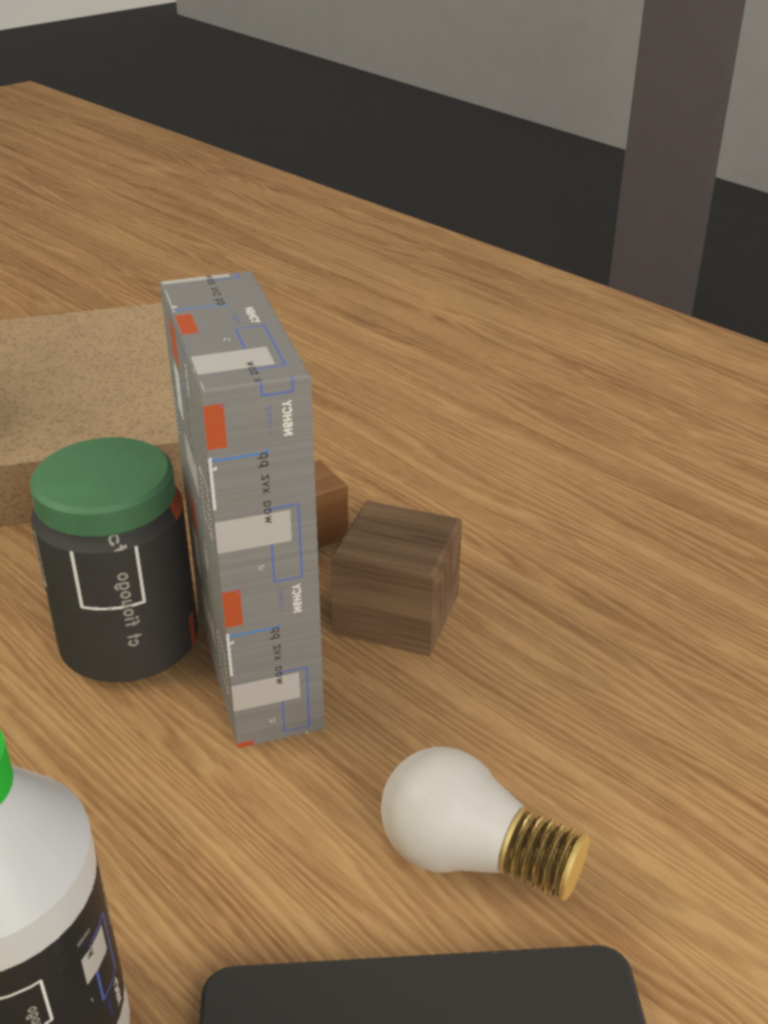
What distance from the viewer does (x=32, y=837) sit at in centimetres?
31.1

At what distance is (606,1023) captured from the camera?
37.2 cm

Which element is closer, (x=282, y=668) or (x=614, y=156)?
(x=282, y=668)

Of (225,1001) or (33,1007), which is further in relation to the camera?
(225,1001)

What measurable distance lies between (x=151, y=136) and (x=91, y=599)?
878 mm

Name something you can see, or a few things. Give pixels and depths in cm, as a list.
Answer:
- jar (114, 558): 47.1 cm
- box (249, 500): 41.4 cm

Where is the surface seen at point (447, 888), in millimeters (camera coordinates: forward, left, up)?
(425, -24, -143)

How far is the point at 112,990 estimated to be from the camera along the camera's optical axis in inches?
14.04

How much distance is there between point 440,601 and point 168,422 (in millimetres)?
205

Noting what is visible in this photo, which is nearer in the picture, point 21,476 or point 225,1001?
point 225,1001

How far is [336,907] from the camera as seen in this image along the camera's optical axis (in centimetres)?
41.8

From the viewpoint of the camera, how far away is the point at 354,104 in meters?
3.93

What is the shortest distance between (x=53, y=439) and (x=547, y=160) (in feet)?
10.03

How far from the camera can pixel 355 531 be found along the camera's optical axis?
1.745 feet

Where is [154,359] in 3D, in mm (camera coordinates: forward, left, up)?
(700, 143, 95)

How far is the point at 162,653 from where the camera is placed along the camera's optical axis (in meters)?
0.51

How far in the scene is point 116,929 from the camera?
0.41 m

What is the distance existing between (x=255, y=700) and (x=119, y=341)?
33.4cm
